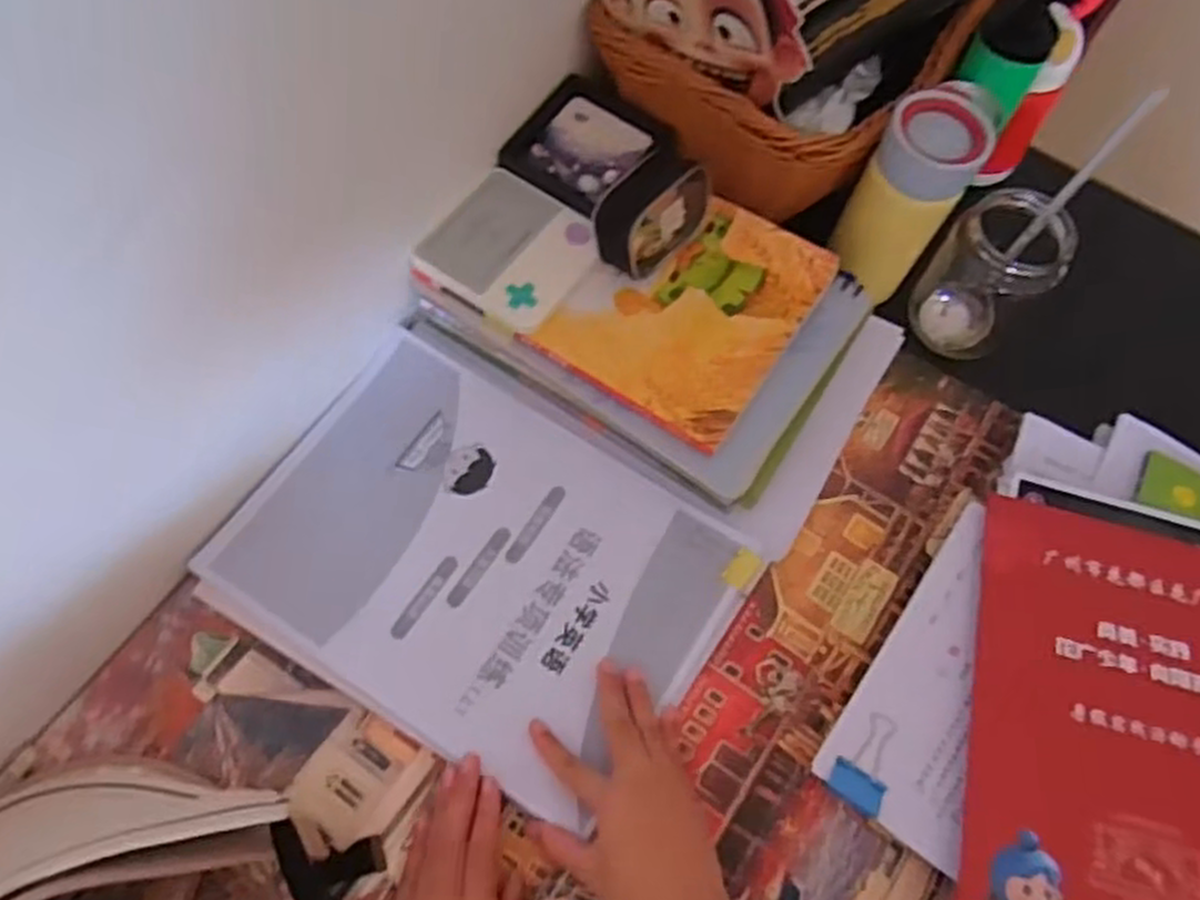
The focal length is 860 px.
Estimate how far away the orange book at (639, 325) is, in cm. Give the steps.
Edges: (470, 195), (775, 363)
Actual span ≈ 23.5 cm
Span in the image = √((775 − 470)² + (363 − 195)²) = 348 px
Depth = focal length × actual span / span in the image = 860 × 23.5 / 348 = 58.1 cm
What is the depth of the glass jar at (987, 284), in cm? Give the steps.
Edges: (925, 348), (1066, 209)
Actual span ≈ 13.9 cm
Span in the image = √((1066 − 925)² + (348 − 209)²) = 198 px
Depth = focal length × actual span / span in the image = 860 × 13.9 / 198 = 60.4 cm
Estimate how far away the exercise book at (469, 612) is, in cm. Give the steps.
Edges: (296, 446), (678, 697)
Actual span ≈ 28.9 cm
Span in the image = √((678 − 296)² + (697 − 446)²) = 457 px
Depth = focal length × actual span / span in the image = 860 × 28.9 / 457 = 54.4 cm
